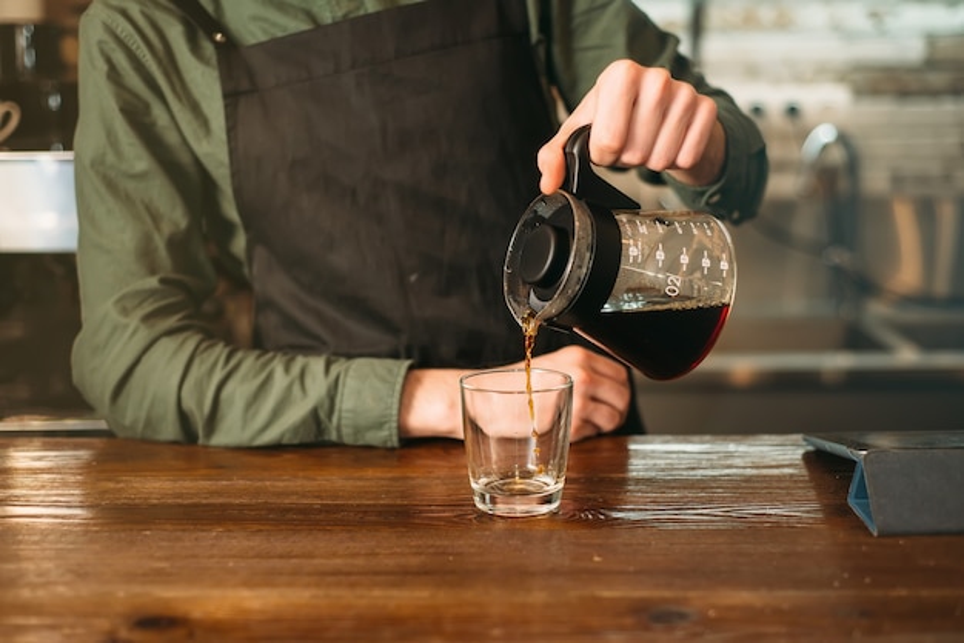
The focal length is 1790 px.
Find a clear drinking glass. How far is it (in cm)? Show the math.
Location: (516, 439)
Endpoints: (516, 369), (518, 514)
Size in pixels = √((518 − 516)² + (514 − 369)²) = 145 px
Real size ≈ 9.0 cm
Distance from the camera = focal length × real size / size in pixels = 1790 × 9.0 / 145 = 111.1 cm
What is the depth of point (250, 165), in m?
1.459
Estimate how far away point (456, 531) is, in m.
1.066
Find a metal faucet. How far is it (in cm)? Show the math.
Location: (836, 199)
Endpoints: (823, 123), (849, 299)
Size in pixels = √((849 − 823)² + (299 − 123)²) = 178 px
Real size ≈ 25.9 cm
Distance from the camera = focal length × real size / size in pixels = 1790 × 25.9 / 178 = 260.5 cm
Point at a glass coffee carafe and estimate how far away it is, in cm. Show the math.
Location: (621, 271)
Endpoints: (519, 222), (723, 326)
Size in pixels = √((723 − 519)² + (326 − 222)²) = 229 px
Real size ≈ 14.4 cm
Distance from the camera = focal length × real size / size in pixels = 1790 × 14.4 / 229 = 112.6 cm
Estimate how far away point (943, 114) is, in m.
2.584
